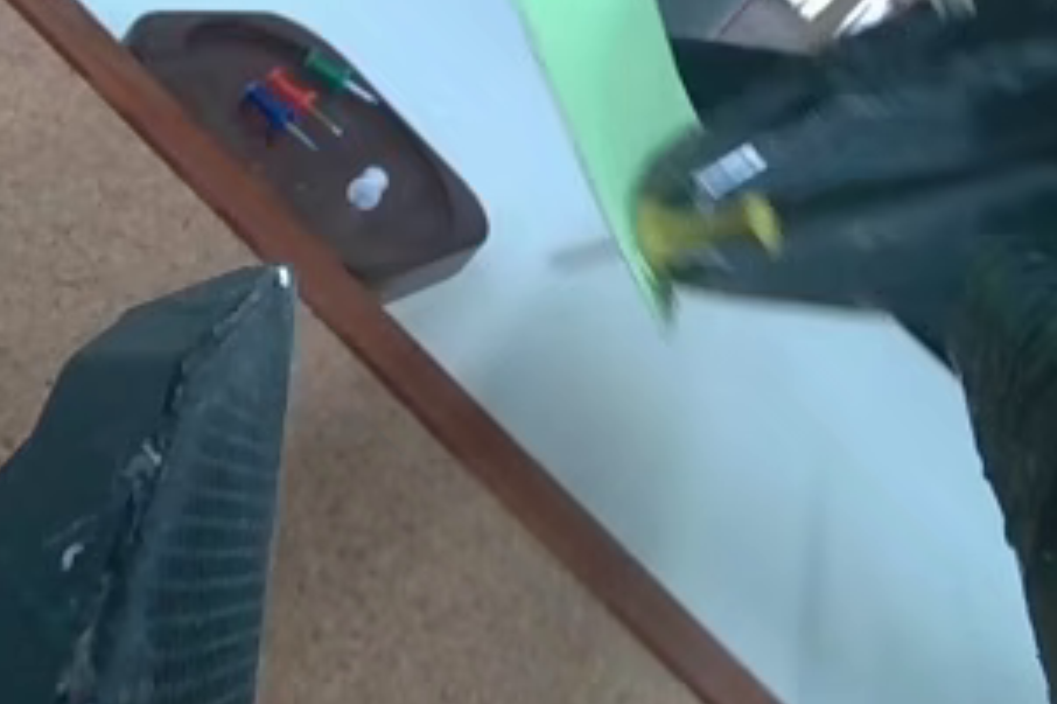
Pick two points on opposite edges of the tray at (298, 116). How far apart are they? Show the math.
Physical span: about 10.0 cm
Opposite edges: (194, 12), (454, 272)
Apparent span = sqrt((454 - 194)^2 + (272 - 12)^2) = 368 px
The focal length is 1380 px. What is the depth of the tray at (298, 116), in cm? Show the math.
Depth = focal length * physical span / apparent span = 1380 * 10.0 / 368 = 37.5 cm
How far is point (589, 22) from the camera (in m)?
0.135
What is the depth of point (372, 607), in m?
0.226
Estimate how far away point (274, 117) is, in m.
0.347
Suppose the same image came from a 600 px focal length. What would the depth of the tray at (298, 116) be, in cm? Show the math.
Depth = focal length * physical span / apparent span = 600 * 10.0 / 368 = 16.3 cm
